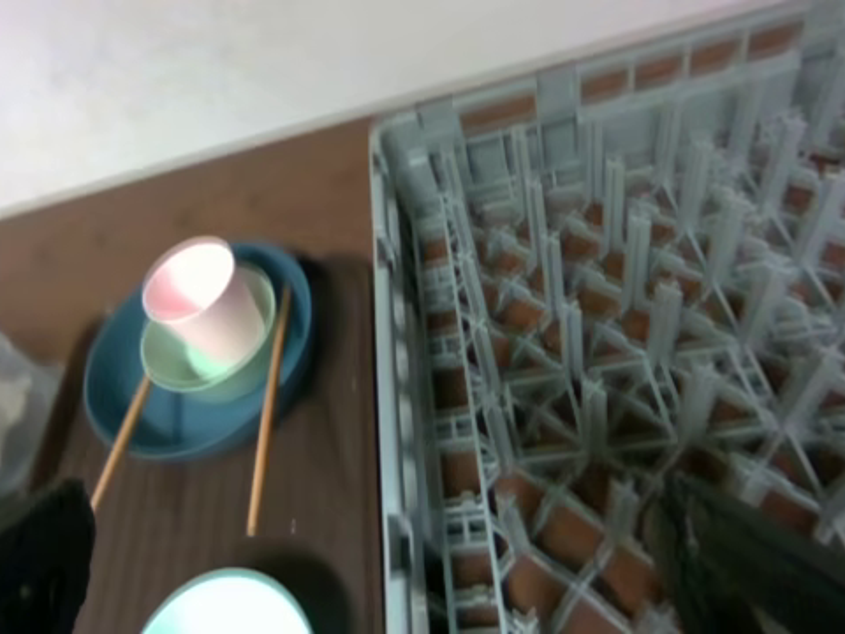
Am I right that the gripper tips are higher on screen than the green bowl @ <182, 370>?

No.

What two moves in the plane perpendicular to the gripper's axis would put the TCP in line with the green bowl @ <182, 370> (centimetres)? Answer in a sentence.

The in-plane displacement from the gripper axis to the green bowl @ <182, 370> amounts to 15.3 cm to the left and 16.9 cm down.

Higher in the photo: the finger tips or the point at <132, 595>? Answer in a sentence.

The finger tips are higher in the photo.

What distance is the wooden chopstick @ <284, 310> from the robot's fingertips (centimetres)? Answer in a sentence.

The gap from the gripper tips to the wooden chopstick @ <284, 310> is around 37.6 cm.

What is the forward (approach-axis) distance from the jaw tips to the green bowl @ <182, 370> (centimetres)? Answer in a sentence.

The approach-axis offset between the TCP and the green bowl @ <182, 370> is 34.0 cm.

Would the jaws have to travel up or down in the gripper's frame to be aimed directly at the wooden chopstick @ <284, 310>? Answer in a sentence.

In the end effector's frame, pointing straight at the wooden chopstick @ <284, 310> requires the gripper to move down.

